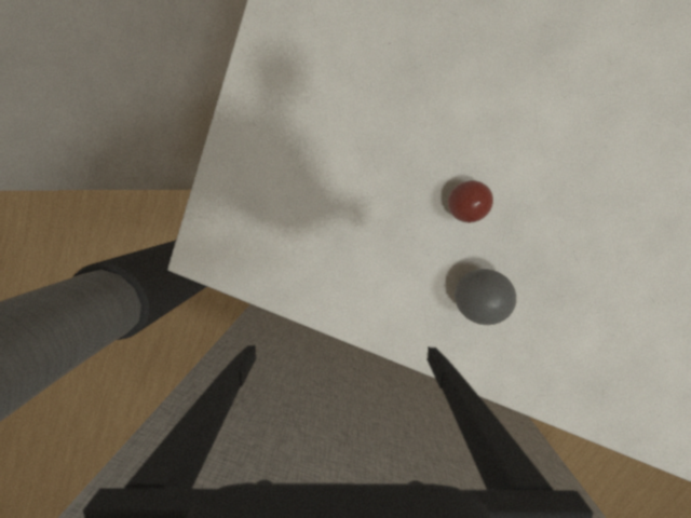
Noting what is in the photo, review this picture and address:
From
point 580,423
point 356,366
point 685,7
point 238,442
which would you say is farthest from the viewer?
point 356,366

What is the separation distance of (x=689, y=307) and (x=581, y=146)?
221 millimetres

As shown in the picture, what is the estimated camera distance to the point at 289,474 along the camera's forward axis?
0.508 meters

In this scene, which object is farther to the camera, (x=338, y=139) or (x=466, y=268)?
(x=466, y=268)

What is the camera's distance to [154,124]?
576mm

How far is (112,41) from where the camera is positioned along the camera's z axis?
43.0 cm

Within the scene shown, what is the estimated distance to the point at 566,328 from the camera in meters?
0.336

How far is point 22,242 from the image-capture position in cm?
132.2

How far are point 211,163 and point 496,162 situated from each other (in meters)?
0.289

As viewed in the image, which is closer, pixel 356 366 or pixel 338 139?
pixel 338 139

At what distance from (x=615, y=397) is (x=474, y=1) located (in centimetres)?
45.4

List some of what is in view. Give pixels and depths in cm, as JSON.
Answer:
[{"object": "ball", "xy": [470, 201], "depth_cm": 26.9}]

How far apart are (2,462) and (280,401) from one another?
2.113 m

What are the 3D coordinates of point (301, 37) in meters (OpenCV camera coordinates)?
(-0.041, -0.207, 0.278)

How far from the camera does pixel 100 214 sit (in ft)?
4.210

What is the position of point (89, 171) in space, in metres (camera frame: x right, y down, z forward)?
(-0.412, -0.141, 0.479)

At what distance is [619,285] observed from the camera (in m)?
0.323

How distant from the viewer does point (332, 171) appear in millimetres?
304
